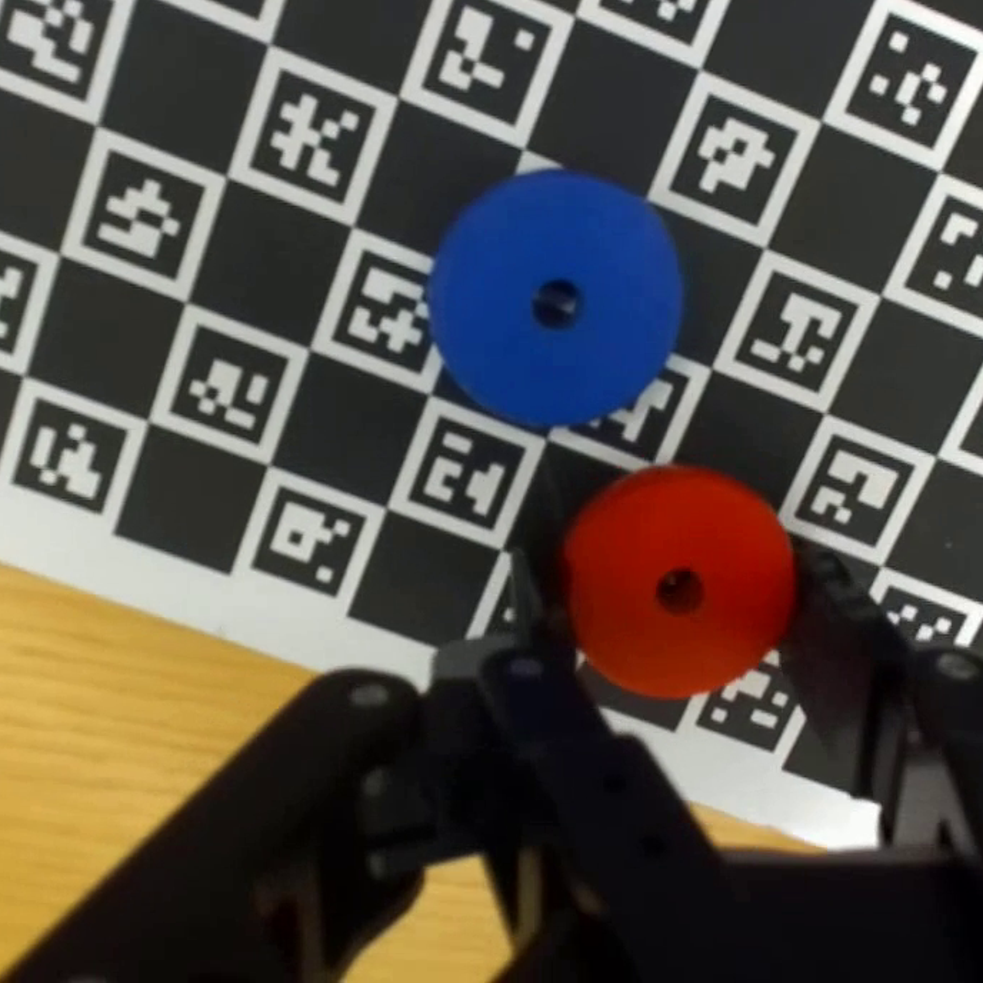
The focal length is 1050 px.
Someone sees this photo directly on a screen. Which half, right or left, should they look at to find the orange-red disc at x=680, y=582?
right

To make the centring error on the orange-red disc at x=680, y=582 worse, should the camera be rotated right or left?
left

